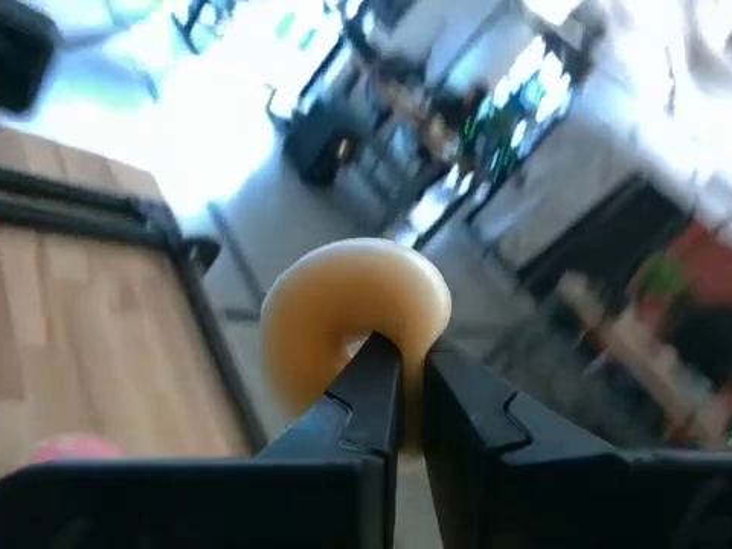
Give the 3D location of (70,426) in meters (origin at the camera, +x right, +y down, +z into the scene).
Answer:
(-0.237, 0.122, 0.396)

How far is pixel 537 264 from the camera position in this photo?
3.612 m

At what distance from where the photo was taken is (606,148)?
12.253 feet

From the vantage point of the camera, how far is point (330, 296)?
0.101 metres

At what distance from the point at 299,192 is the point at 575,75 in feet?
7.818

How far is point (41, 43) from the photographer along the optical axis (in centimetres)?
24.3

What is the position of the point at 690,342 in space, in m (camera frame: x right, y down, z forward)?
(1.853, 0.389, 2.800)

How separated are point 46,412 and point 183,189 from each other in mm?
2448

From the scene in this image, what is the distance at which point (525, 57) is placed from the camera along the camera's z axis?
3959 millimetres

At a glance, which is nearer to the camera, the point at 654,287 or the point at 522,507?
the point at 522,507

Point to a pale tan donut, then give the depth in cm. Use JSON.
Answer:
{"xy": [353, 313], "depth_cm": 9.9}

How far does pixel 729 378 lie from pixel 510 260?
168.3 cm

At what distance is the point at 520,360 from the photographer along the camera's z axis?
312.6 centimetres

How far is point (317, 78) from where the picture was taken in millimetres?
4252

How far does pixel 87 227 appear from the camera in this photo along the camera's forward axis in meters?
0.550

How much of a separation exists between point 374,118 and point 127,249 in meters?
3.684

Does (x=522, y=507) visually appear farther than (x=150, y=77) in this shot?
No
